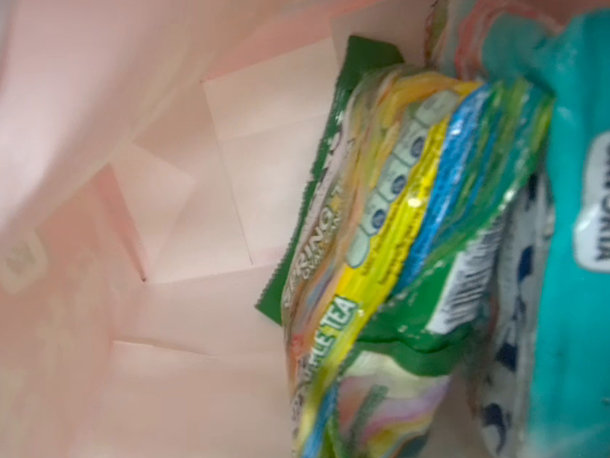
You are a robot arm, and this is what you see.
Question: Guess how far the spot at (237, 193) is from the lens. In cm, please.
Answer: I'd estimate 28.5 cm.

Question: Would you say the spot at (214, 232) or the spot at (605, 145) is farther from the camera?
Answer: Farther: the spot at (214, 232)

Question: How far away does the spot at (204, 294) sit from the point where this was shot? In cm, please.
Answer: Looks like 28.3 cm.

Question: Under 20 cm from the camera, the spot at (431, 229)?
Answer: yes

